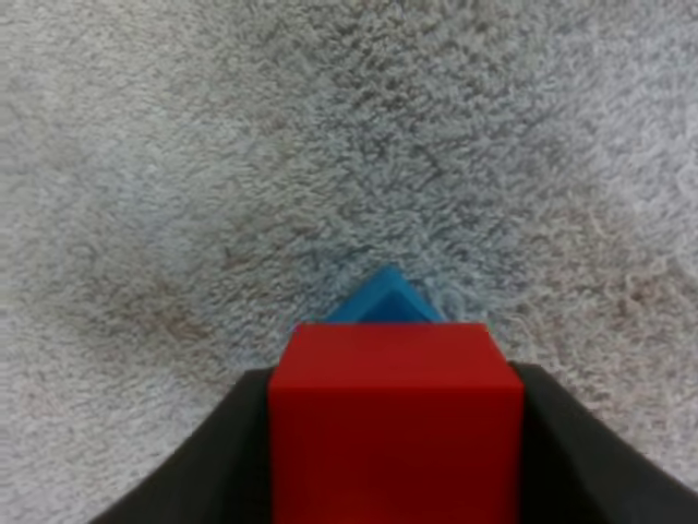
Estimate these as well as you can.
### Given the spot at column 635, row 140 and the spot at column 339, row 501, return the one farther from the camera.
spot at column 635, row 140

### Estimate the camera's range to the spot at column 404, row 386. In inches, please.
4

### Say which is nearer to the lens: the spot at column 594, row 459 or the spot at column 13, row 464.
spot at column 594, row 459

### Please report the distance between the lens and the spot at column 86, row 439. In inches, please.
6

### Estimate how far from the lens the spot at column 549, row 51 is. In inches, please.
6

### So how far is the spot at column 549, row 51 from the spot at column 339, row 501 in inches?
4

